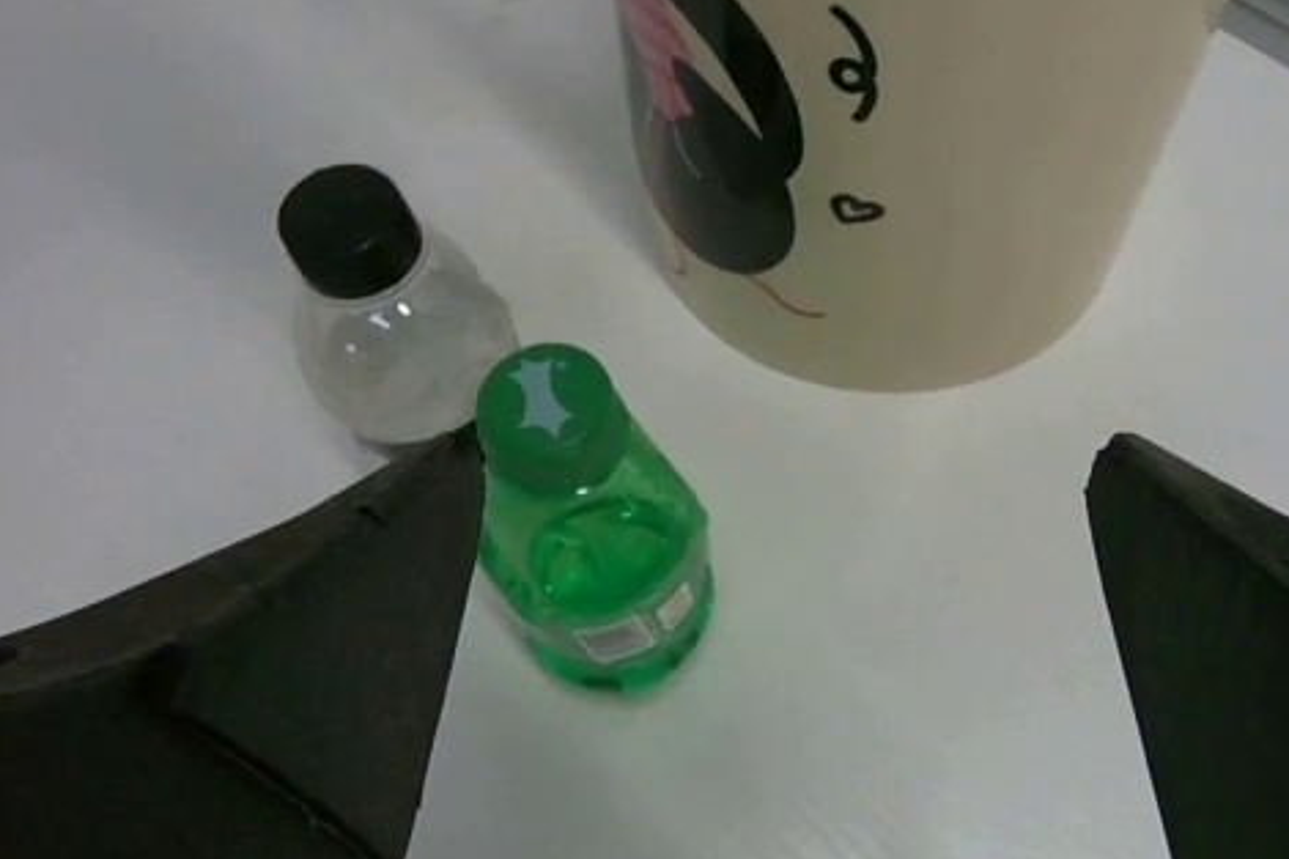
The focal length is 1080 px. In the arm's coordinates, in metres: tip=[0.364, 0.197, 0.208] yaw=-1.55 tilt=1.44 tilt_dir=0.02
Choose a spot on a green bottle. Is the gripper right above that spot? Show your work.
Green bottle: at (593, 531)
Going straight down, the gripper lands at: (779, 775)
Offset right in the picture ~ -0.043 m
Offset up in the picture ~ 0.030 m
Picture right, in the arm's axes = (cos(yaw), sin(yaw)) = (cos(-1.55), sin(-1.55)) = (0.021, -1.000)
Picture up, in the arm's axes = (-sin(yaw), cos(yaw)) = (1.000, 0.021)
Move = offset right * picture right + offset up * picture up = -0.043 * (0.021, -1.000) + 0.030 * (1.000, 0.021) = (0.029, 0.044) m
Target = tip + move = (0.364, 0.197) + (0.029, 0.044) = (0.393, 0.241) m
Length of the move = sqrt(0.029**2 + 0.044**2) = 0.053 m
Lined up (within 0.02 m)? 0.053 >= 0.02, so no
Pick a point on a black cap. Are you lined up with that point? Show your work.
Black cap: at (349, 229)
Going straight down, the gripper lands at: (779, 775)
Offset right in the picture ~ -0.102 m
Offset up in the picture ~ 0.091 m
Picture right, in the arm's axes = (cos(yaw), sin(yaw)) = (cos(-1.55), sin(-1.55)) = (0.021, -1.000)
Picture up, in the arm's axes = (-sin(yaw), cos(yaw)) = (1.000, 0.021)
Move = offset right * picture right + offset up * picture up = -0.102 * (0.021, -1.000) + 0.091 * (1.000, 0.021) = (0.089, 0.104) m
Target = tip + move = (0.364, 0.197) + (0.089, 0.104) = (0.453, 0.301) m
Length of the move = sqrt(0.089**2 + 0.104**2) = 0.137 m
Lined up (within 0.02 m)? 0.137 >= 0.02, so no
